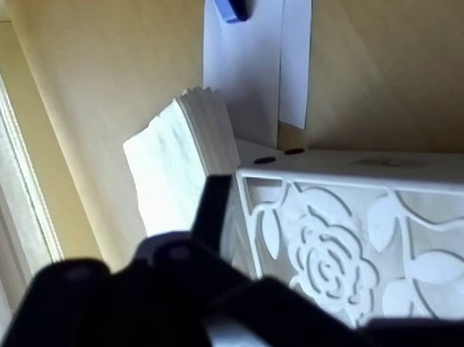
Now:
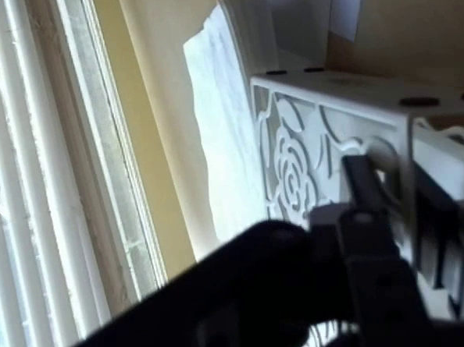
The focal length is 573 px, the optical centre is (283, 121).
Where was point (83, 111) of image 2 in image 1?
[9, 217]
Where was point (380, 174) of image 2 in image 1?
moved
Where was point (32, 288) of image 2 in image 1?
out of view
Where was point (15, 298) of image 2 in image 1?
out of view
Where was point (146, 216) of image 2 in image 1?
hidden
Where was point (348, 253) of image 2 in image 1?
on the gripper
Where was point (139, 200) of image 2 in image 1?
hidden
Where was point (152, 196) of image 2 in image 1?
hidden
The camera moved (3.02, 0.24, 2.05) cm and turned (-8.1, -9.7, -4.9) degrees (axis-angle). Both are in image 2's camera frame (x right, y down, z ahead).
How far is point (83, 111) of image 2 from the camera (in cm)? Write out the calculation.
Same point in image 1: (9, 217)
Lens distortion: small
Corrected for the turn = (9, 217) rotated by (8.1, 9.7, 4.9) degrees = (119, 114)
Disparity in x = 119 - 83 = 36 px
Pixels from centre = 119 - 283 = -164 px
Depth = (focal length × move right - pixels from centre × move ahead) / disparity = (573 × 3.02 - (-164) × 2.05) / 36 = (1730.46 - (-336.2)) / 36 = 2066.66 / 36 = 57.4 cm
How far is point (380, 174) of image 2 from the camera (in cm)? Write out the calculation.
Same point in image 1: it moved, so can't triangulate
Depth ≈ 16.1 cm
